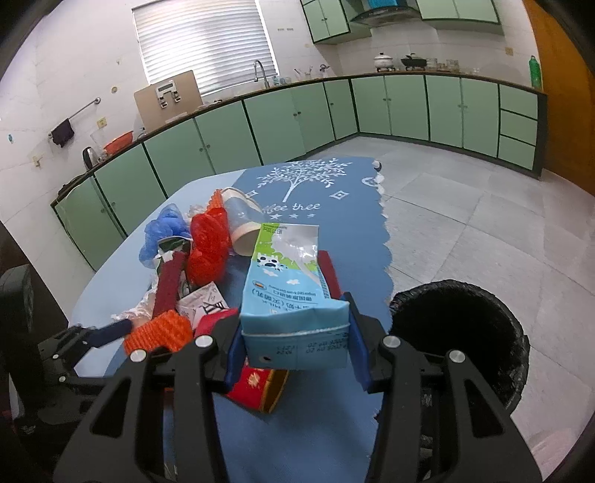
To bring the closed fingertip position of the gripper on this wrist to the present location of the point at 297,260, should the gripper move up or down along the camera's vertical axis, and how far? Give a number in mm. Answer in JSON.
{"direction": "up", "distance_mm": 25}

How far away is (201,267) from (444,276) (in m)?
0.861

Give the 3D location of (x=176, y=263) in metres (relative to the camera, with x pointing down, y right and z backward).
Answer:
(0.023, -0.137, -0.230)

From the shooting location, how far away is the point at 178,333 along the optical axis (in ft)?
0.517

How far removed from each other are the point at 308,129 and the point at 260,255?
86.56 inches

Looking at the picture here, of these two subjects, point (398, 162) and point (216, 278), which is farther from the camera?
point (398, 162)

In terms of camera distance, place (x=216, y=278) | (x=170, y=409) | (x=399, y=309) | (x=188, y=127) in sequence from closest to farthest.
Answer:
(x=170, y=409) → (x=216, y=278) → (x=399, y=309) → (x=188, y=127)

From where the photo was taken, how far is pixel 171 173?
1484 mm

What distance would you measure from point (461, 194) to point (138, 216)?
2228mm

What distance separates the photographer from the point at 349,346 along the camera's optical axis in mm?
95

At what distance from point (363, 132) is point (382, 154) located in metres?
0.751

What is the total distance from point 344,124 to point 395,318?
2.413 meters

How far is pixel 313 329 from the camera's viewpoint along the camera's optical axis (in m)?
0.096

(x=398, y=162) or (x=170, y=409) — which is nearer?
(x=170, y=409)

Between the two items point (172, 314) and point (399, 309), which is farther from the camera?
point (399, 309)

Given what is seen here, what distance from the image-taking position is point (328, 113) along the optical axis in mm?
2101

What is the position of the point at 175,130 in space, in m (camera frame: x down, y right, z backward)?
(-0.837, -0.913, -1.366)

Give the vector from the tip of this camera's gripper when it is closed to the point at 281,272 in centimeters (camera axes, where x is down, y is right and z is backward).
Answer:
(-2.0, -1.1, -0.3)

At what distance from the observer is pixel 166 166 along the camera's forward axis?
56.63 inches

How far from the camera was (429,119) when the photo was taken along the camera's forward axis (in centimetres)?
165.9

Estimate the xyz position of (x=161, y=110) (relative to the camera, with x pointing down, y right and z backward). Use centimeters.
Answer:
(-108.1, -111.5, -137.3)

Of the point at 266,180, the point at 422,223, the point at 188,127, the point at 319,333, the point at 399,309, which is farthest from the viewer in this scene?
the point at 188,127

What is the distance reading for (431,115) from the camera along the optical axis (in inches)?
63.65

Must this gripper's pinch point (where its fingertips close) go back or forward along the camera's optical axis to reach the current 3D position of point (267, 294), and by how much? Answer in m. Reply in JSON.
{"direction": "back", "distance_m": 0.020}

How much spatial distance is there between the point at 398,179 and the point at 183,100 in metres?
1.800

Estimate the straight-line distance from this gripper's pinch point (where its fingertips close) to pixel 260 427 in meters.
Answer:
0.114

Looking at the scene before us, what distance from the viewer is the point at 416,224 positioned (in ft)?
3.369
